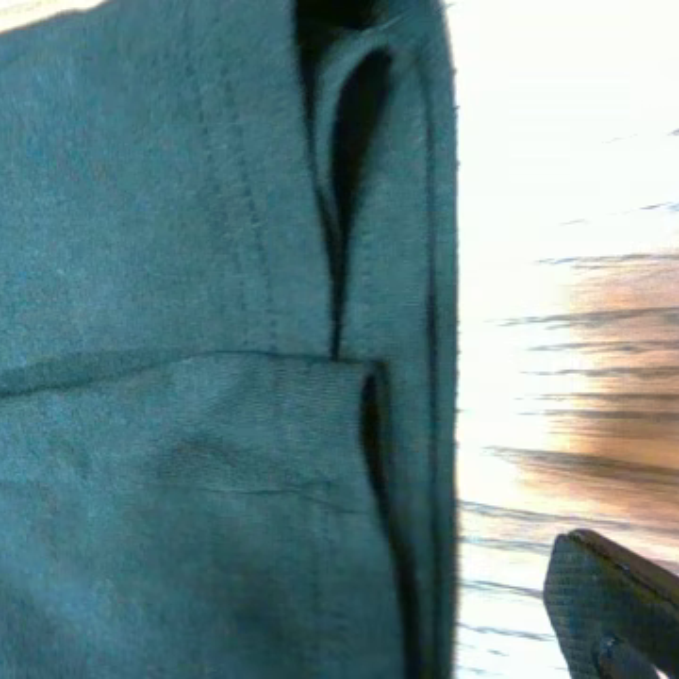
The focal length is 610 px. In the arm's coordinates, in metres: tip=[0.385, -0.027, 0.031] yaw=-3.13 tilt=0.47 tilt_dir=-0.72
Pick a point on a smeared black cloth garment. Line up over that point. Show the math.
Smeared black cloth garment: pixel (61, 246)
Where the gripper would land: (326, 481)
Offset right in the picture ≈ -0.067 m
Offset up in the picture ≈ 0.050 m
Picture right, in the arm's axes = (cos(yaw), sin(yaw)) = (cos(-3.13), sin(-3.13)) = (-1.000, -0.012)
Picture up, in the arm's axes = (-sin(yaw), cos(yaw)) = (0.012, -1.000)
Move = offset right × picture right + offset up × picture up = -0.067 × (-1.000, -0.012) + 0.050 × (0.012, -1.000) = (0.068, -0.049) m
Goal = tip + move = (0.385, -0.027) + (0.068, -0.049) = (0.453, -0.076) m
Distance to move = √(0.068² + (-0.049)²) = 0.084 m
Already lined up (within 0.02 m)? 0.084 ≥ 0.02, so no
